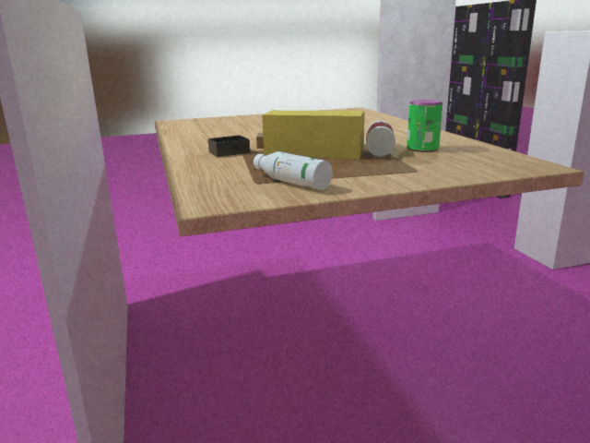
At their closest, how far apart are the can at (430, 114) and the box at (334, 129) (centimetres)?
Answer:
11 centimetres
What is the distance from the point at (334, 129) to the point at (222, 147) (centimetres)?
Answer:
26 centimetres
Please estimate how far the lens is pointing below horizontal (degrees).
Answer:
20 deg
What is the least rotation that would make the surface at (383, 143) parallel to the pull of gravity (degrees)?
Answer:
0 deg
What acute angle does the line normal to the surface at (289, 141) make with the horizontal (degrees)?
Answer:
0 deg
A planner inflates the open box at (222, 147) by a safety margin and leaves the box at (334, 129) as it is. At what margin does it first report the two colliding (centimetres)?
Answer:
4 centimetres
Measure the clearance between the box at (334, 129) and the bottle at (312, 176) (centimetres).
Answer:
14 centimetres
